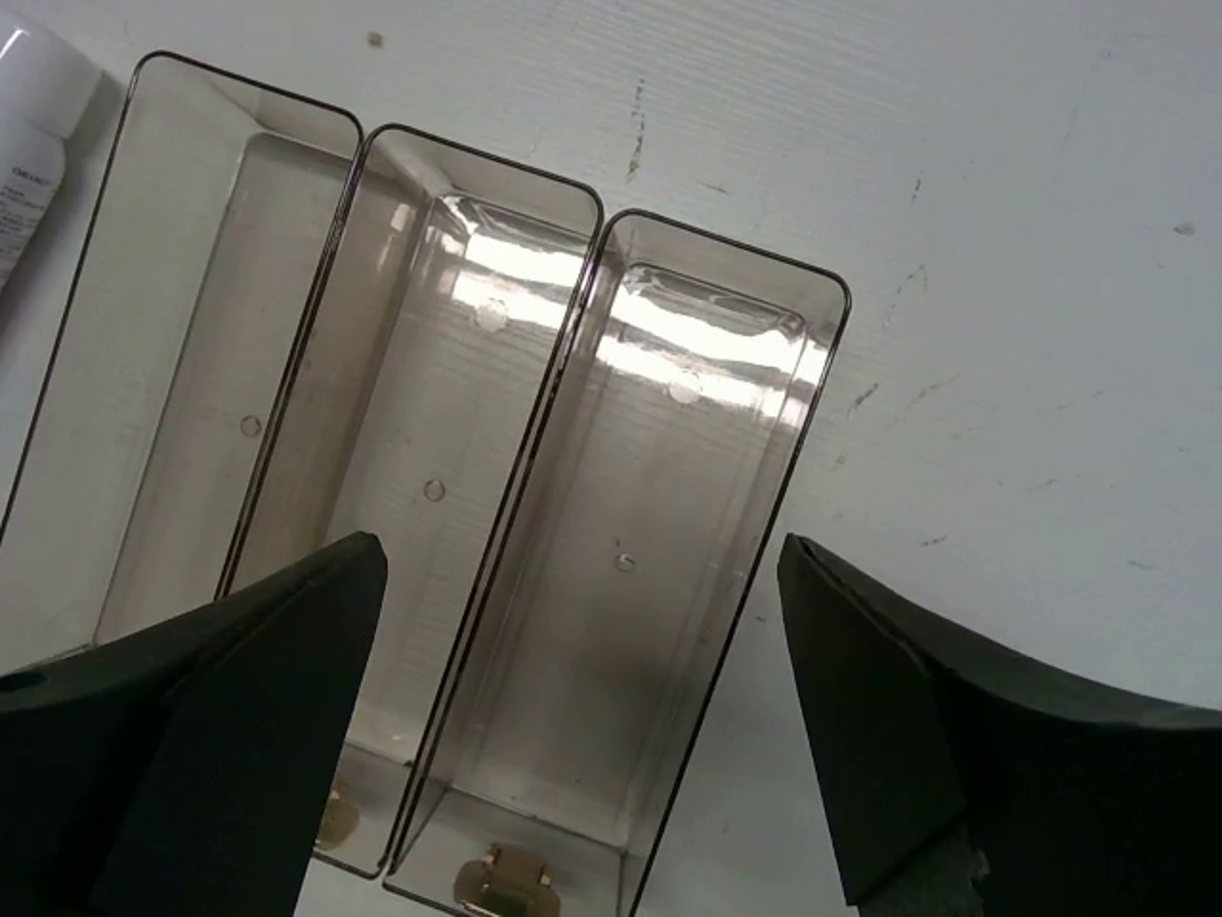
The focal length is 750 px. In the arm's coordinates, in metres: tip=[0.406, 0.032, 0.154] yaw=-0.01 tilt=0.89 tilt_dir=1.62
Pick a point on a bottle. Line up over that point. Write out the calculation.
Bottle: at (48, 81)
Going straight down, the gripper lands at: (619, 513)
Gap right in the image ≈ -0.211 m
Gap up in the image ≈ 0.158 m
Image right, in the arm's axes = (cos(yaw), sin(yaw)) = (cos(-0.01), sin(-0.01)) = (1.000, -0.010)
Image up, in the arm's axes = (-sin(yaw), cos(yaw)) = (0.010, 1.000)
Move = gap right × image right + gap up × image up = -0.211 × (1.000, -0.010) + 0.158 × (0.010, 1.000) = (-0.209, 0.160) m
Goal = tip + move = (0.406, 0.032) + (-0.209, 0.160) = (0.197, 0.192) m
Length of the move = √((-0.209)² + 0.160²) = 0.263 m
Lined up to begin with (within 0.02 m)? 0.263 ≥ 0.02, so no
